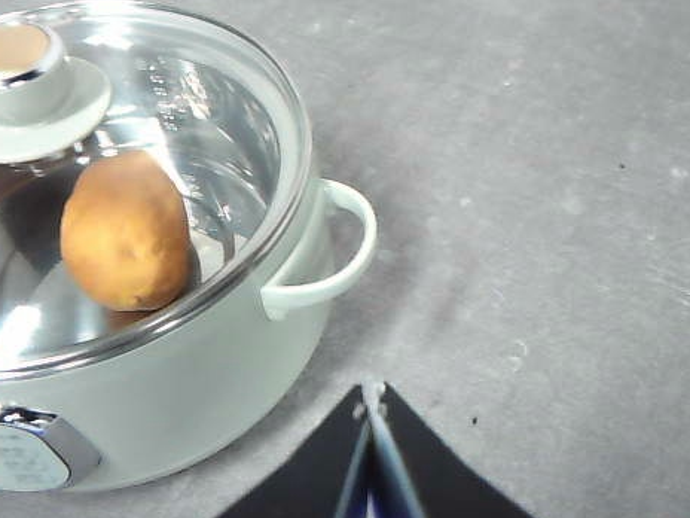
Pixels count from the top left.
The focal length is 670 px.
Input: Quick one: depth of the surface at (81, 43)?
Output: 39.0 centimeters
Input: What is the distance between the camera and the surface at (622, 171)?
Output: 49.3 centimeters
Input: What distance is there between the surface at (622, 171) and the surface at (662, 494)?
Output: 24.2 centimeters
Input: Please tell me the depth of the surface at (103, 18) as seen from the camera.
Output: 38.7 centimeters
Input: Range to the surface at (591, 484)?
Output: 35.2 centimeters
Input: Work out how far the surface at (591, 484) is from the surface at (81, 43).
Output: 37.2 centimeters
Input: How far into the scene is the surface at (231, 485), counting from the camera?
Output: 36.2 centimeters
